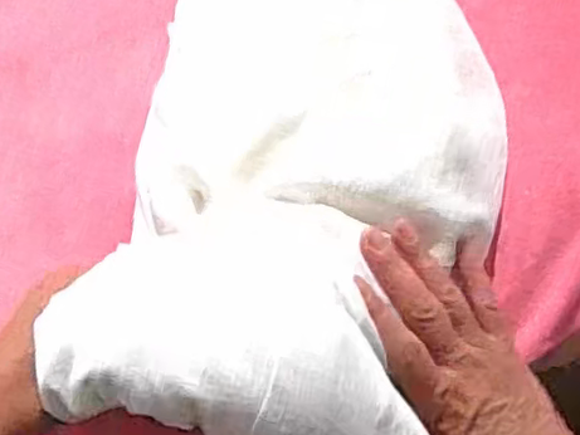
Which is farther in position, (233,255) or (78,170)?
(78,170)

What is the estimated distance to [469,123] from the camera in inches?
19.69

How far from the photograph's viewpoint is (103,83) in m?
0.59

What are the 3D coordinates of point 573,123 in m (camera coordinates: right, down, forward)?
(0.187, -0.062, 0.516)

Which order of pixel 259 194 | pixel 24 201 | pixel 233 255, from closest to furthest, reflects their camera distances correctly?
pixel 233 255 < pixel 259 194 < pixel 24 201

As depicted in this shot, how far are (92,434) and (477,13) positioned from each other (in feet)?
1.29

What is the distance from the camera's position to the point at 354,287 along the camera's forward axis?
1.374 ft

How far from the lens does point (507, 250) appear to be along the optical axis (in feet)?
1.65

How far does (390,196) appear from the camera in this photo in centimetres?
46.1

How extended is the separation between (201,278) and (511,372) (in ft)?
0.63

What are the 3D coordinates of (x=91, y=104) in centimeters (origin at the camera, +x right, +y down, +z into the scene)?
(-14.6, -8.3, 58.1)

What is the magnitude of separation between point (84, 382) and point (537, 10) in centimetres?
40.8

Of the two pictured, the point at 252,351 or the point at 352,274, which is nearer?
the point at 252,351

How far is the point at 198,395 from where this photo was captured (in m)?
0.37

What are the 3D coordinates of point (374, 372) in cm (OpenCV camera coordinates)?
(4.1, 7.5, 38.7)

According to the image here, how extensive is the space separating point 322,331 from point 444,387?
0.09m

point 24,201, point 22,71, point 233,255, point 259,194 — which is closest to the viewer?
point 233,255

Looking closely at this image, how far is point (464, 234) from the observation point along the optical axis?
472 mm

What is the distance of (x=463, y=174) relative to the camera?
48.4 cm

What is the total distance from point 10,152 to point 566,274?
386 millimetres

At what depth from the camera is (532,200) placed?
0.51 m

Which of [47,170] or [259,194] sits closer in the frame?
[259,194]

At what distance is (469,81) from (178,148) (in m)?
0.20
